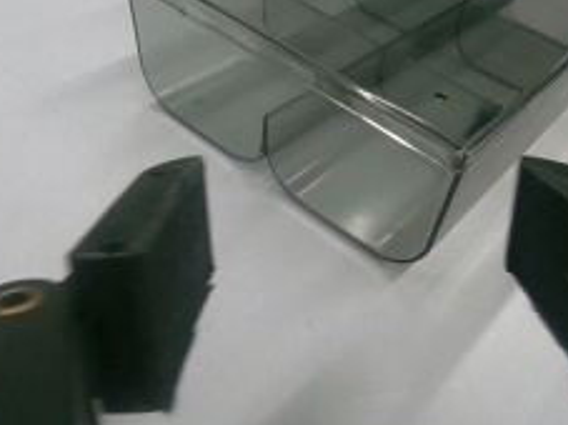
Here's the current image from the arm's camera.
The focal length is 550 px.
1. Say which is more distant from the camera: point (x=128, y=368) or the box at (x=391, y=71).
Between the box at (x=391, y=71) and point (x=128, y=368), the one that lies farther from the camera is the box at (x=391, y=71).
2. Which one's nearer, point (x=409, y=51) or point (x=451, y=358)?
Checking point (x=409, y=51) against point (x=451, y=358), the one with less depth is point (x=451, y=358).
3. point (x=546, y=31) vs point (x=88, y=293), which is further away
Of the pair point (x=546, y=31) and point (x=88, y=293), the one farther out is point (x=546, y=31).
